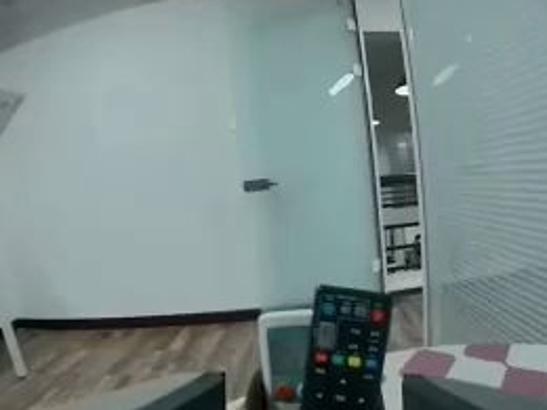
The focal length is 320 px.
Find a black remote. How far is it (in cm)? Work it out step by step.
Location: (348, 337)
Edges: (310, 356), (381, 365)
Size in pixels = √((381 − 310)² + (365 − 356)²) = 72 px
Real size ≈ 4.3 cm
Depth = focal length × real size ÷ size in pixels = 320 × 4.3 ÷ 72 = 19.1 cm
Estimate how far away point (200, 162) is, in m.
2.17
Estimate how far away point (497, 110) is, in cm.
72.1
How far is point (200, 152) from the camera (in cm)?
215.8
